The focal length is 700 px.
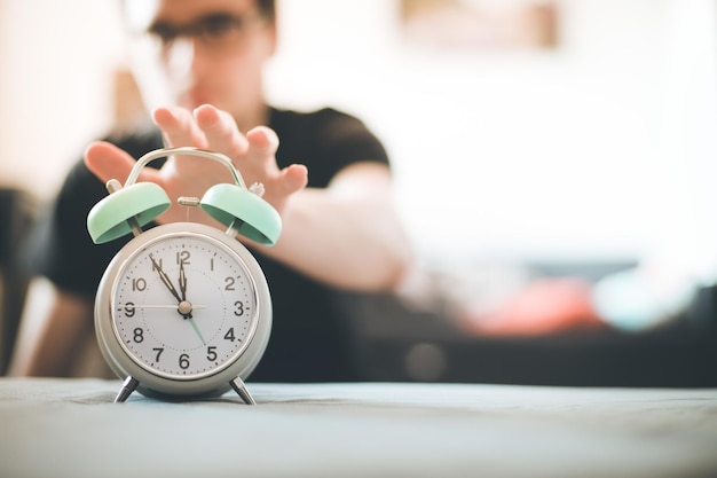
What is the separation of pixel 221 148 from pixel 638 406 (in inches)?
18.5

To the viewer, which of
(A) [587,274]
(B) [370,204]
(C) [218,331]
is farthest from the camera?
(A) [587,274]

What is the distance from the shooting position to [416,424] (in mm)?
482

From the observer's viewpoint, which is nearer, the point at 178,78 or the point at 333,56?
the point at 178,78

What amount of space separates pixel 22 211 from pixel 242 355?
1782mm

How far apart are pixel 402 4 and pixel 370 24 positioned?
0.17 metres

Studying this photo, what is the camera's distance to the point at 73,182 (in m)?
1.45

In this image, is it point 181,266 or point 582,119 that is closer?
point 181,266

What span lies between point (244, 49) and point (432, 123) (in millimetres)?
1346

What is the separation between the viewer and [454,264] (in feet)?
8.96

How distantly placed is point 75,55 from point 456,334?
1.76 metres

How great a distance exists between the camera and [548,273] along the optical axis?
278 cm

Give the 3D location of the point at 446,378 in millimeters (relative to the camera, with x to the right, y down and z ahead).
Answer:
(302, 481, 2412)

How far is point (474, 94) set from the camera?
2840 millimetres

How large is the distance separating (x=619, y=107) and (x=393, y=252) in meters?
1.72

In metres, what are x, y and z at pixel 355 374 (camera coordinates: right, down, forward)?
(-0.01, 0.29, 1.50)

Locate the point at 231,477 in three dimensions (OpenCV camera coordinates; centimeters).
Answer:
(-6, 12, 35)

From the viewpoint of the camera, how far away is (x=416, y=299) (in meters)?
2.58

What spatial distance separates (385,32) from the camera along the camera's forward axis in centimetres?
287

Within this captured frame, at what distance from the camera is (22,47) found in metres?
2.64

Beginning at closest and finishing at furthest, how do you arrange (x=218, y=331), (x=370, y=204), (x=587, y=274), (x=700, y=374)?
(x=218, y=331), (x=370, y=204), (x=700, y=374), (x=587, y=274)

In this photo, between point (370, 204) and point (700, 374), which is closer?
point (370, 204)

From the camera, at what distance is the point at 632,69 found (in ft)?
9.53
